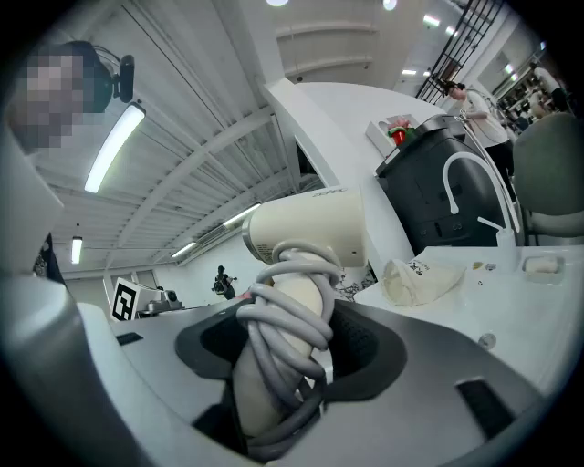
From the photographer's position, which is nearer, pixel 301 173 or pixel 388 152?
pixel 388 152

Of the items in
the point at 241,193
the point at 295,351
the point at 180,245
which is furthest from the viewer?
the point at 180,245

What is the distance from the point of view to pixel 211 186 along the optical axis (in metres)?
2.55

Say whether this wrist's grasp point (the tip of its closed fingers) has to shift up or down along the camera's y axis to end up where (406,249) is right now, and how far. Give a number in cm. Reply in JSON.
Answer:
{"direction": "down", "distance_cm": 6.6}

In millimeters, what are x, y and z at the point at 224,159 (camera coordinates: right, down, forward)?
(-1130, -1236, 2080)

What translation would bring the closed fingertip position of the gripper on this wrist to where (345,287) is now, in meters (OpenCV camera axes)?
(0.470, 0.421, 0.947)

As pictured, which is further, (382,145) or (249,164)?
(249,164)

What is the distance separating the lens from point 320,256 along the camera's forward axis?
0.325 feet

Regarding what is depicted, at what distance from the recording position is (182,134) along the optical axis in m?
1.20

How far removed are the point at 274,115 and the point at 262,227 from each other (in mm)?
2016

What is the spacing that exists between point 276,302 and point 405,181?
93.0 centimetres

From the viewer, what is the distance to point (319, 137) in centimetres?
86.7

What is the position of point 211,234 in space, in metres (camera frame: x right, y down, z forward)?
(-2.555, 0.127, 4.129)

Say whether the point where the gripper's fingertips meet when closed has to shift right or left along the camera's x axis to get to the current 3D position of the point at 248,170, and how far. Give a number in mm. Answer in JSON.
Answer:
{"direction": "left", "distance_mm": 856}

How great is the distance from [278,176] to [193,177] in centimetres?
192.6

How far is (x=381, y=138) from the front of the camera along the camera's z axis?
156.6 cm

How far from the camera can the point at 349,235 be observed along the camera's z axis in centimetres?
10.0

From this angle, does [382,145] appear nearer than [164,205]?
Yes

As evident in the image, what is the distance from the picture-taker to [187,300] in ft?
13.83

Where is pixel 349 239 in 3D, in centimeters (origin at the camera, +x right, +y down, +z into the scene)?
(4.5, 0.6, 10.0)

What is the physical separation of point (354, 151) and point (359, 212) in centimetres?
98.5

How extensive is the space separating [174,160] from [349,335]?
2.54 metres

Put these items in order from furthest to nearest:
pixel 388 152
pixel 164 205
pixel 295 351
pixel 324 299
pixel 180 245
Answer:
pixel 180 245
pixel 164 205
pixel 388 152
pixel 324 299
pixel 295 351

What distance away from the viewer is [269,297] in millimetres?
77

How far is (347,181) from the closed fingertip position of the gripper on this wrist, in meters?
0.89

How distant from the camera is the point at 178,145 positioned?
137.4 cm

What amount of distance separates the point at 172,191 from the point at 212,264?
3.15 metres
